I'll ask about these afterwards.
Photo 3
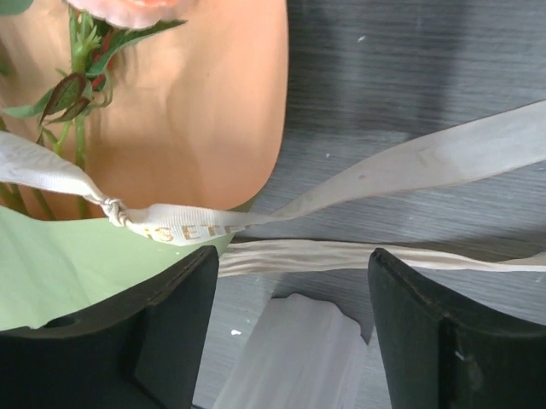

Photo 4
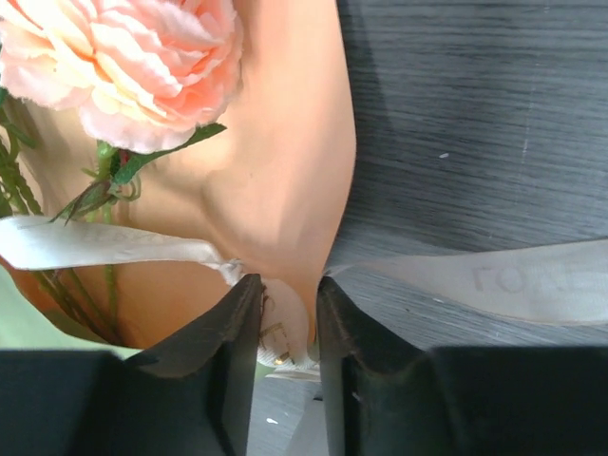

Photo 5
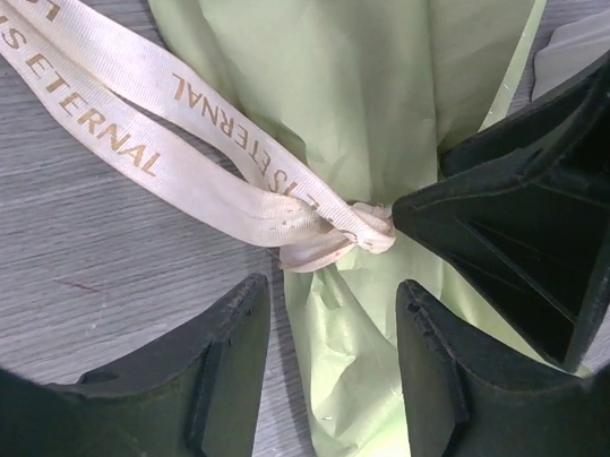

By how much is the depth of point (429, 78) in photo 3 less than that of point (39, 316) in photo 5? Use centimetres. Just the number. 5.0
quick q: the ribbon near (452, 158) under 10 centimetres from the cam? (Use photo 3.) no
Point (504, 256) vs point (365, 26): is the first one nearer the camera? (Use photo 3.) no
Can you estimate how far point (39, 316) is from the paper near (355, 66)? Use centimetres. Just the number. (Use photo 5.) 15.4
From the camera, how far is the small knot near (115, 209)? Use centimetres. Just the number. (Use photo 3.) 15.2
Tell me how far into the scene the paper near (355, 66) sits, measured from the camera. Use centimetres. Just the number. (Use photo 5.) 17.2
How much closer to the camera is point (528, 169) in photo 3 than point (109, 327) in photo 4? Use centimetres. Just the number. 15.0
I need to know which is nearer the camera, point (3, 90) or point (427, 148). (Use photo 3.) point (427, 148)
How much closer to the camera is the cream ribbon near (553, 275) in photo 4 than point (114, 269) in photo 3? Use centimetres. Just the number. 4.8
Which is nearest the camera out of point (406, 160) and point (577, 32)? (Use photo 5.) point (406, 160)
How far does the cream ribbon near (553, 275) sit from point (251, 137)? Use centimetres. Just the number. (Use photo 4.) 11.6
